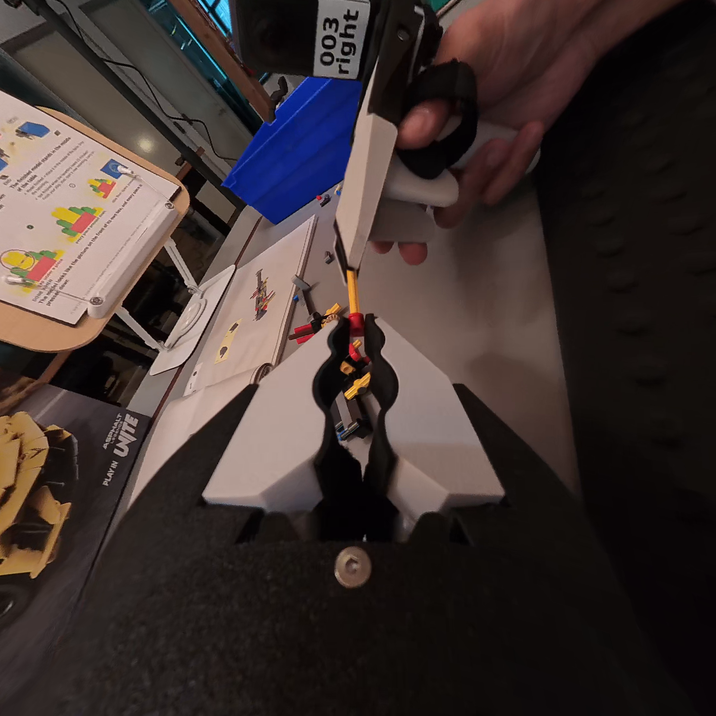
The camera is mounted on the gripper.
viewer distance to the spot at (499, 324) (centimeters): 17.5
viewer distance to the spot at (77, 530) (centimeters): 32.8
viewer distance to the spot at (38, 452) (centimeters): 33.1
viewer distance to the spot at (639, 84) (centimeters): 17.4
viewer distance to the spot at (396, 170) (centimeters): 14.4
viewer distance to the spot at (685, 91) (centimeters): 15.4
